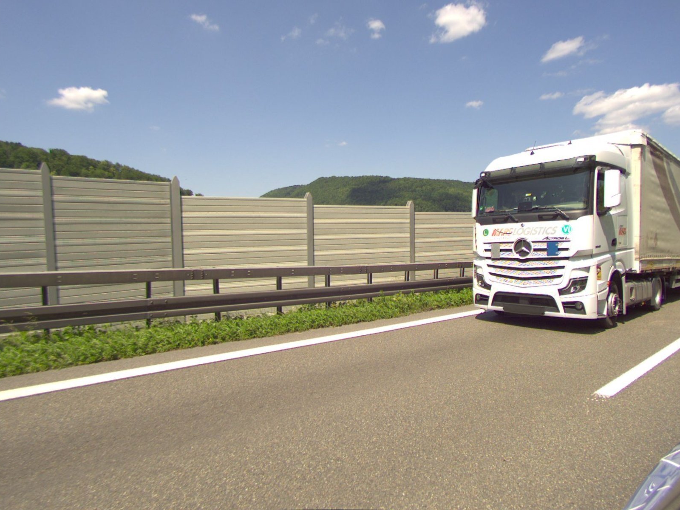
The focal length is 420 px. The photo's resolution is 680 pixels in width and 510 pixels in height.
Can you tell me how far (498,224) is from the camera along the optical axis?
8.90m

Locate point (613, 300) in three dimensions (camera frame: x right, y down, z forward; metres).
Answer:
(5.28, 0.85, 8.24)

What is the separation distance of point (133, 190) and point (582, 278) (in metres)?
10.4

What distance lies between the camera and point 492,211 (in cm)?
912

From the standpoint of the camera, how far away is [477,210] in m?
9.80

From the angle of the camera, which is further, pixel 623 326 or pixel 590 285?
pixel 623 326

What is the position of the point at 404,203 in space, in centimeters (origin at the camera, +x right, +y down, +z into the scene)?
(229, -175, 1506)

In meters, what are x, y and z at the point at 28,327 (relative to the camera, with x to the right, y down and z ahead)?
(-4.08, 0.91, 5.49)

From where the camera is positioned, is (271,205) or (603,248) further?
(271,205)

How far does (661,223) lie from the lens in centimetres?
1042

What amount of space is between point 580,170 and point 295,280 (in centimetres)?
822

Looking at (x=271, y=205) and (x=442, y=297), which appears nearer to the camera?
(x=442, y=297)

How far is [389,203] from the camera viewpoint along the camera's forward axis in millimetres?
14755

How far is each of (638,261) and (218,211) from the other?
413 inches

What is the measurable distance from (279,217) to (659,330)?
31.6 ft

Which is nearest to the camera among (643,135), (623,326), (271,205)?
(623,326)

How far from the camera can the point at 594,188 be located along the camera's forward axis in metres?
7.73

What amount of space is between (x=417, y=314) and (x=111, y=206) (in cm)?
796

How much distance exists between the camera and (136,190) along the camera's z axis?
10.9 metres

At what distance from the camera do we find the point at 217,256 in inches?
481

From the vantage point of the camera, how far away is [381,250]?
14.8 m

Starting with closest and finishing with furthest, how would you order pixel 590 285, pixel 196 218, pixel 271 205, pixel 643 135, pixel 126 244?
pixel 590 285, pixel 643 135, pixel 126 244, pixel 196 218, pixel 271 205

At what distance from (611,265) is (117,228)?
11.2 m
